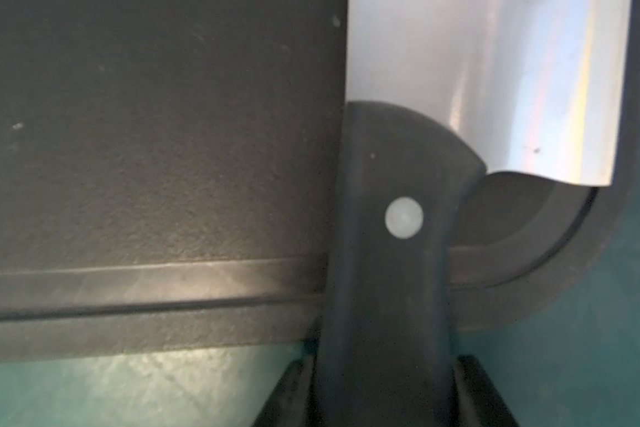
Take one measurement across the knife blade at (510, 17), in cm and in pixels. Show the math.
Real size: about 6.8 cm
Opposite edges: (348, 12), (628, 22)
Apparent size = sqrt((628 - 348)^2 + (22 - 12)^2) = 280 px
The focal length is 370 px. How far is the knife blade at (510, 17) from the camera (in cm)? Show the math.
Depth = focal length * real size / apparent size = 370 * 6.8 / 280 = 9.0 cm
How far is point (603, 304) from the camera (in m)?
0.103
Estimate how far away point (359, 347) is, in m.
0.074
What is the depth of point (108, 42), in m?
0.086
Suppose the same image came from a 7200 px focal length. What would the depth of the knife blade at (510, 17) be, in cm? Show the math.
Depth = focal length * real size / apparent size = 7200 * 6.8 / 280 = 174.9 cm
